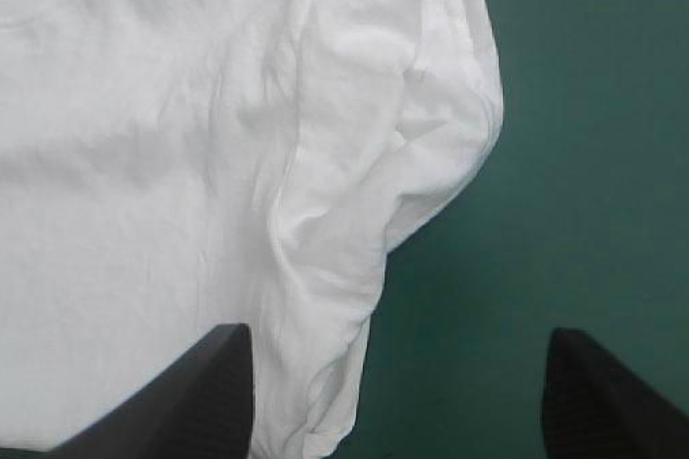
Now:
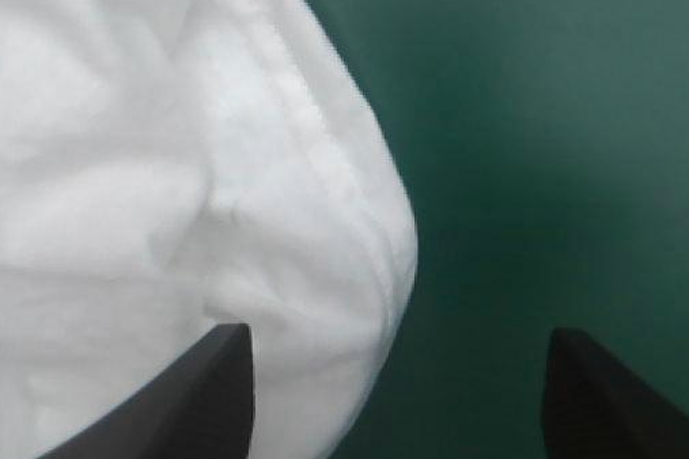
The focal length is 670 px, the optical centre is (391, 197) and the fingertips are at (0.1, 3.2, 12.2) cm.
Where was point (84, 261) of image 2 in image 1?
[365, 62]
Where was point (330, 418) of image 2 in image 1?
[456, 172]
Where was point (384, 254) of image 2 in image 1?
[491, 109]
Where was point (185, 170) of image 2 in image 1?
[410, 44]
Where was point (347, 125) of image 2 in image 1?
[482, 51]
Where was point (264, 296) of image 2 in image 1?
[427, 118]
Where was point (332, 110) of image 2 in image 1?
[477, 42]
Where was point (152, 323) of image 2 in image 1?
[387, 101]
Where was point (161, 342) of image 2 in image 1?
[388, 113]
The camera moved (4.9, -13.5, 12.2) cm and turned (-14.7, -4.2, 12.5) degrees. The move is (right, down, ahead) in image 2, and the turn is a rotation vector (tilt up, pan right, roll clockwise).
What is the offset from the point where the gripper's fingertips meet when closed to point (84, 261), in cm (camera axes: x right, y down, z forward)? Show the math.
Match in image 1: (365, 62)
Lens distortion: small
With the camera's turn undone = (365, 62) rotated by (14.7, 4.2, -12.5) degrees = (363, -125)
Disparity in y = -125 − 261 = -386 px
Pixels from centre = -125 − 197 = -322 px
Depth = (focal length × move down − pixels from centre × move ahead) ÷ disparity = (670 × (-13.5) − (-322) × 12.2) ÷ (-386) = (-9045 − (-3928.4)) ÷ (-386) = -5116.6 ÷ (-386) = 13.3 cm
Right of the camera = (x − centre x) × depth ÷ focal length = (84 − 391) × 13.3 ÷ 670 = -6.1 cm
Down from the camera = (y − centre y) × depth ÷ focal length = (261 − 197) × 13.3 ÷ 670 = 1.3 cm
Offset = (right, down, depth) − fingertips = (-6.1, 1.3, 13.3) − (0.1, 3.2, 12.2) = (-6.2, -1.9, 1.1) cm
Is that point where the fingertips would close? no
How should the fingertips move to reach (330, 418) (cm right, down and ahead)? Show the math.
Match in image 1: (456, 172)
Lens distortion: small
With the camera's turn undone = (456, 172) rotated by (14.7, 4.2, -12.5) degrees = (483, -26)
Disparity in y = -26 − 418 = -444 px
Pixels from centre = -26 − 197 = -223 px
Depth = (focal length × move down − pixels from centre × move ahead) ÷ disparity = (670 × (-13.5) − (-223) × 12.2) ÷ (-444) = (-9045 − (-2720.6)) ÷ (-444) = -6324.4 ÷ (-444) = 14.2 cm
Right of the camera = (x − centre x) × depth ÷ focal length = (330 − 391) × 14.2 ÷ 670 = -1.3 cm
Down from the camera = (y − centre y) × depth ÷ focal length = (418 − 197) × 14.2 ÷ 670 = 4.7 cm
Offset = (right, down, depth) − fingertips = (-1.3, 4.7, 14.2) − (0.1, 3.2, 12.2) = (-1.4, 1.5, 2.0) cm
Is that point where the fingertips would close? no
